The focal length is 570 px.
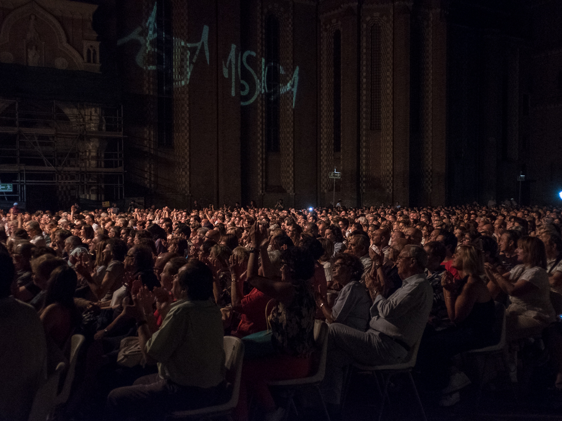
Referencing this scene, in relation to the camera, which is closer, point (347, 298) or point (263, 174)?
point (347, 298)

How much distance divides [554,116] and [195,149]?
26384mm

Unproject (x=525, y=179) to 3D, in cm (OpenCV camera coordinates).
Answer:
(1786, -229, 4151)

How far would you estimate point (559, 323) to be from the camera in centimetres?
552

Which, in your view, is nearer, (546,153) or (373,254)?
(373,254)

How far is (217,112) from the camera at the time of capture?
3077 centimetres

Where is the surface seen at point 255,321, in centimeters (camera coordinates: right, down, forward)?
(-23, 102, 526)

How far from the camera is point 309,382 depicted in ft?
14.3

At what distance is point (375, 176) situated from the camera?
33990 millimetres

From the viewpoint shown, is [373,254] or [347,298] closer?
[347,298]

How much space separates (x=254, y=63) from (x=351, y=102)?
19.8 ft

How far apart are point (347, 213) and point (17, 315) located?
720 inches

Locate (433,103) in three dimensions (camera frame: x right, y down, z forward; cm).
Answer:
(924, -648, 3450)

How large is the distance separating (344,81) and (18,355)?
104ft

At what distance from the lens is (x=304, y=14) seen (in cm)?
3383

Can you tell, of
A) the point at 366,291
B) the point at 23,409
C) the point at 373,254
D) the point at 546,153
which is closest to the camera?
the point at 23,409

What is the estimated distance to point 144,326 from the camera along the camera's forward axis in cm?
419

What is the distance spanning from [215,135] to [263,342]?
88.3 ft

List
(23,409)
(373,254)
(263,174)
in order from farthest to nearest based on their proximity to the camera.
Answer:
1. (263,174)
2. (373,254)
3. (23,409)

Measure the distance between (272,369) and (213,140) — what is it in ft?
88.6

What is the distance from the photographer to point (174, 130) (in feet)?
98.1

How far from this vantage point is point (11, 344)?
3318 millimetres

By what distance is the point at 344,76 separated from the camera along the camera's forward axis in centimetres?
3355
